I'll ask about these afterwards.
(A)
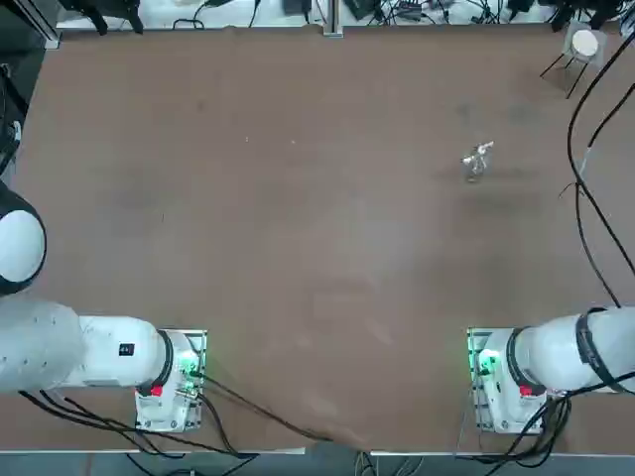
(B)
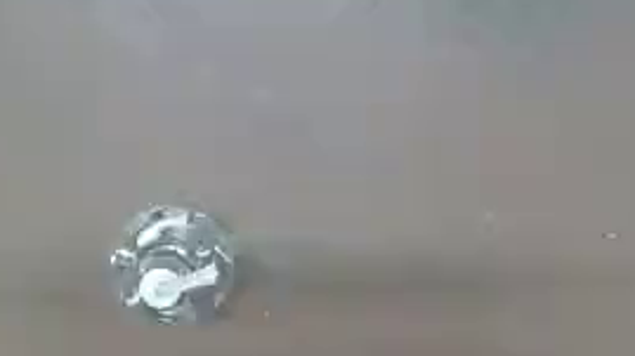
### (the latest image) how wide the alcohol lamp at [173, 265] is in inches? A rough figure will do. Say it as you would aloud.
three inches

